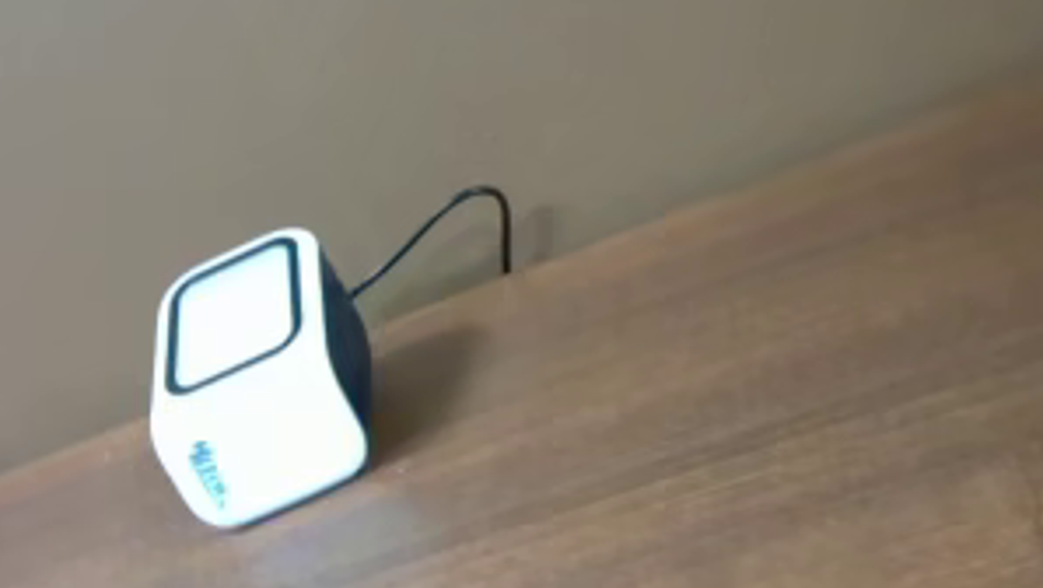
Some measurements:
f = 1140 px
**Question:** gripper aperture needed for the rounded white scanner?
**Answer:** about 10 centimetres

